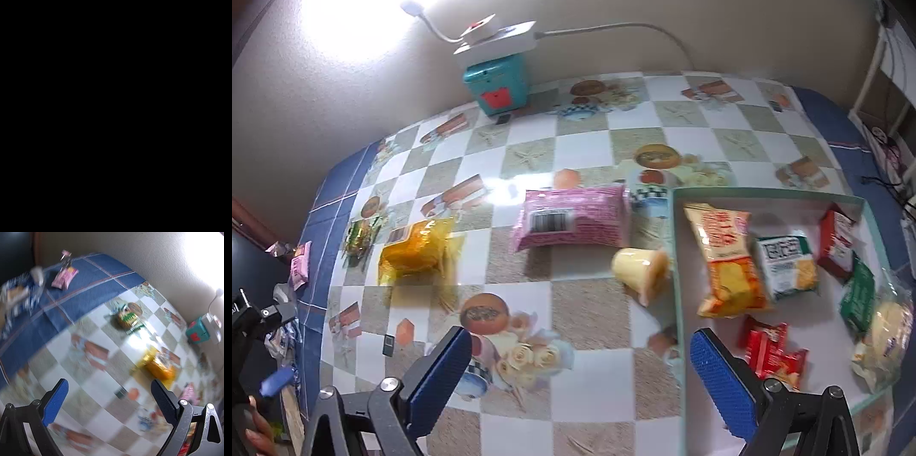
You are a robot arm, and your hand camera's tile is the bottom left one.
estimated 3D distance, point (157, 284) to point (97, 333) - 35 cm.
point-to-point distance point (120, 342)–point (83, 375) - 12 cm.
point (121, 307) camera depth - 30 cm.
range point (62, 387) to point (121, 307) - 26 cm.
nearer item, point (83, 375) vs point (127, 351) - Point (83, 375).
